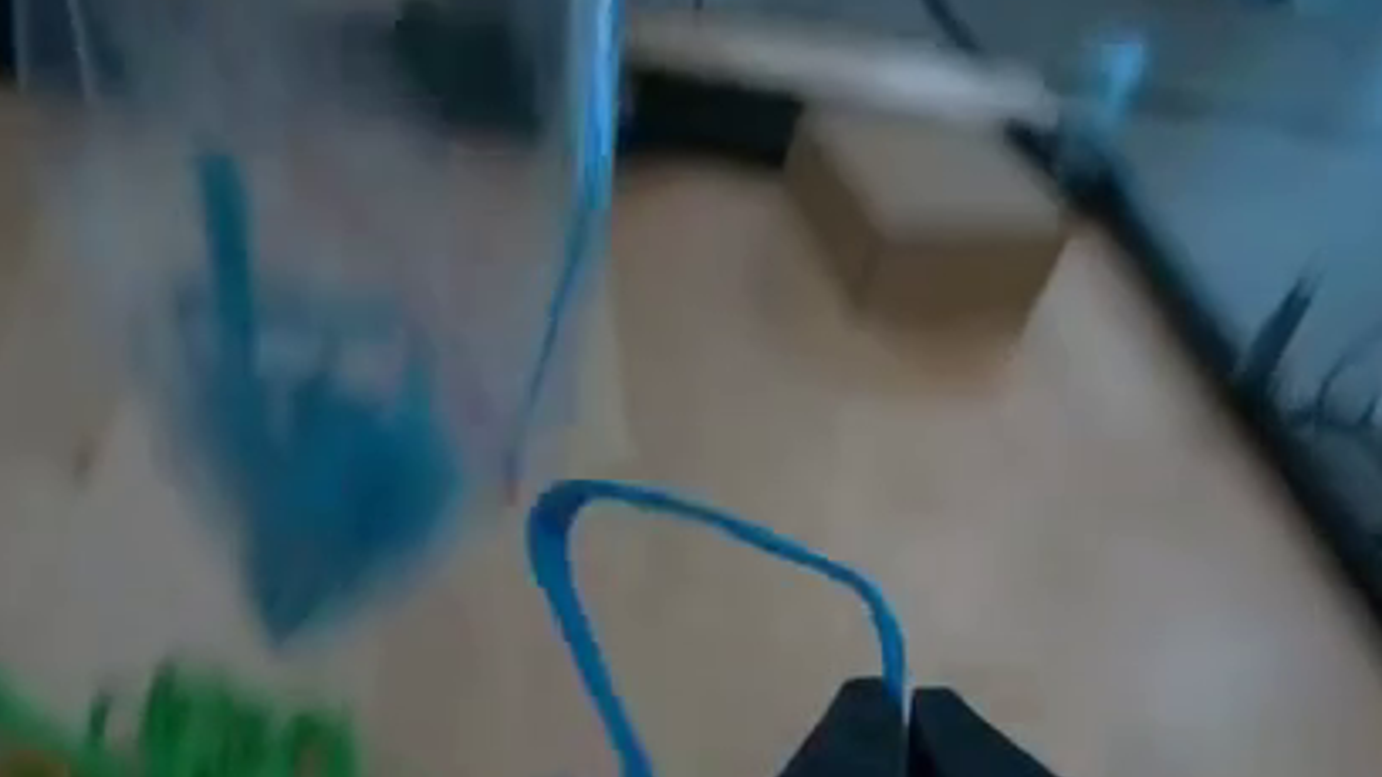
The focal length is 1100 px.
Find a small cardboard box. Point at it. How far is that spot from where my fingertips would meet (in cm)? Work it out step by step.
Where the fingertips would meet: pixel (891, 739), depth ≈ 10.9 cm
Small cardboard box: pixel (934, 221), depth ≈ 49.5 cm
Forward = object depth − fingertip depth = 49.5 − 10.9 = 38.6 cm
Right of the fingertips ≈ 5.7 cm
Down from the fingertips ≈ -16.8 cm
Straight-line distance = √(forward² + right² + down²) = √(38.6² + 5.7² + (-16.8)²) = 42.5 cm
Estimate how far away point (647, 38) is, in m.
0.644
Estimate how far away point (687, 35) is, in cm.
66.6
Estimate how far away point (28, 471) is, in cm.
33.9
